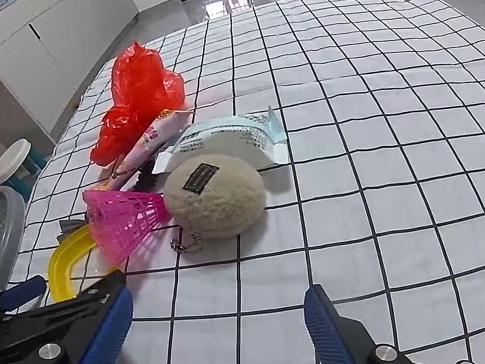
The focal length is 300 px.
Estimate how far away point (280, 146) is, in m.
0.231
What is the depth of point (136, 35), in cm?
217.8
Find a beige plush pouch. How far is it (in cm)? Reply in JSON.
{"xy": [216, 199], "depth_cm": 19.5}
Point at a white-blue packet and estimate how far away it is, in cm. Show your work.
Location: (231, 140)
Endpoints: (169, 158), (284, 134)
Apparent span = sqrt((284 - 169)^2 + (158 - 134)^2) = 117 px
True span ≈ 9.6 cm
Distance = focal length * true span / apparent span = 300 * 9.6 / 117 = 24.6 cm
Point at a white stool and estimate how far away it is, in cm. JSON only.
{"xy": [17, 159], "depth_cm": 114.1}
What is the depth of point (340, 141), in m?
0.235
